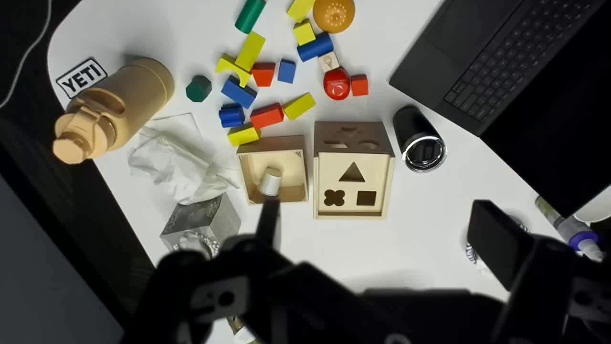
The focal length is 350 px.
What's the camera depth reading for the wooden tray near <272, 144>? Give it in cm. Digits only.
71

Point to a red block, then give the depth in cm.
<359, 85>, 65 centimeters

